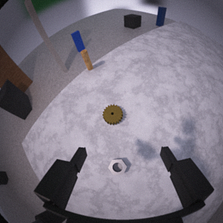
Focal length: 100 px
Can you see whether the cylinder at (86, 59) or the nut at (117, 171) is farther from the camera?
cylinder
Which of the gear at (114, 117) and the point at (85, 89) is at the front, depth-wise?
gear at (114, 117)
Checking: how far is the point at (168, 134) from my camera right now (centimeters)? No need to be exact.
23
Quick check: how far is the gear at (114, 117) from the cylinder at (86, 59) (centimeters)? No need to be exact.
23
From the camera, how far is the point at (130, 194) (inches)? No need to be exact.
7
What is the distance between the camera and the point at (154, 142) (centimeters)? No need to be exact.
23
